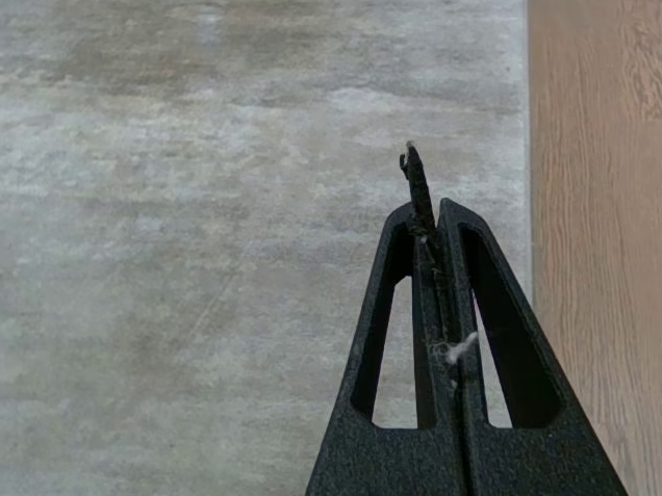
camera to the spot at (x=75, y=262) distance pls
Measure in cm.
107cm.
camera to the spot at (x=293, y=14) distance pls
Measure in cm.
153cm.
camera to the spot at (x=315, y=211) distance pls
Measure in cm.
109cm.
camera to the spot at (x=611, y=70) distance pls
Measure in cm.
129cm.
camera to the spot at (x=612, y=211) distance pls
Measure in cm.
104cm.
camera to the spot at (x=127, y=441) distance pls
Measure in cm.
85cm.
